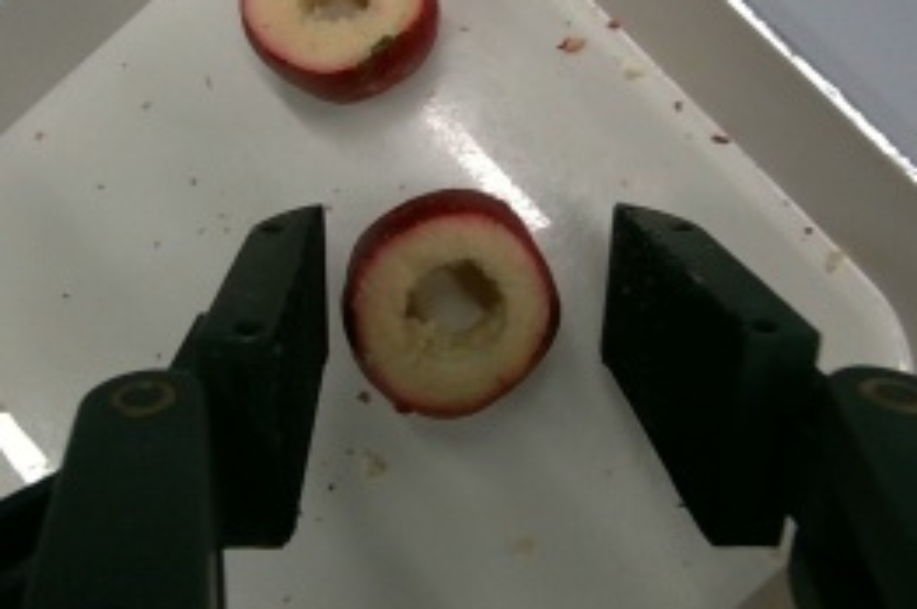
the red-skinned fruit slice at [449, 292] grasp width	0.03 m
